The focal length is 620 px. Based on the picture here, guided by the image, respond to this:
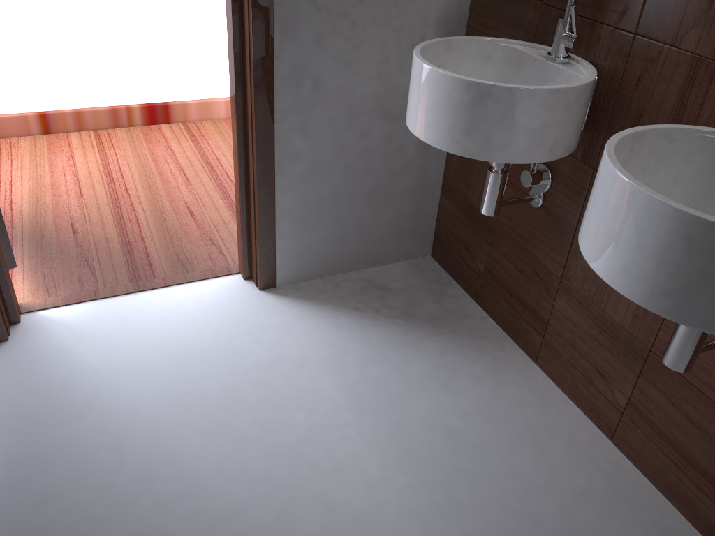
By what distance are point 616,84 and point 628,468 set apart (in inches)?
36.9

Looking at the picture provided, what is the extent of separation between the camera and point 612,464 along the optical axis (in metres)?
1.56

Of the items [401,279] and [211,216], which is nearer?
[401,279]

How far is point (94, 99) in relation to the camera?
3.04m

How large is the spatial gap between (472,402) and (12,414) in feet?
3.94

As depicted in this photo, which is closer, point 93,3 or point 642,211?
point 642,211

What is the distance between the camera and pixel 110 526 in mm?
1332

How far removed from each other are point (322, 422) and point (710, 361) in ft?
3.00

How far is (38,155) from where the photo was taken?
2807mm

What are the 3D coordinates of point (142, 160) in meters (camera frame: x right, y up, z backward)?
(-0.99, 0.49, -2.84)

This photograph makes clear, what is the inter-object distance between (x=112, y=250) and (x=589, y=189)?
1604mm

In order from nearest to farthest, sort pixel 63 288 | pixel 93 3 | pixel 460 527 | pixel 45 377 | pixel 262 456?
pixel 460 527 < pixel 262 456 < pixel 45 377 < pixel 63 288 < pixel 93 3

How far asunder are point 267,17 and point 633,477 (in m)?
1.49

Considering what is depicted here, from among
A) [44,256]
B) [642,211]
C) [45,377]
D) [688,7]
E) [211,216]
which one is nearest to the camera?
[642,211]

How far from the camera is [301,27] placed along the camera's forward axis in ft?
5.45

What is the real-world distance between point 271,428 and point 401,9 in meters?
1.21

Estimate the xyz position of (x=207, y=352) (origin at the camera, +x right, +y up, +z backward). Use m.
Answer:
(-0.44, -0.25, -1.81)

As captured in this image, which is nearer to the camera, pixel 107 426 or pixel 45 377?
pixel 107 426

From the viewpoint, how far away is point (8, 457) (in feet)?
4.79

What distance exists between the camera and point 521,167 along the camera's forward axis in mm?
1747

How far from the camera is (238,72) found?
1.73m

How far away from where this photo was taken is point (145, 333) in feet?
6.10

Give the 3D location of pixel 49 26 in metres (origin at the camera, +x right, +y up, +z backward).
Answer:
(-1.39, 1.09, -2.79)
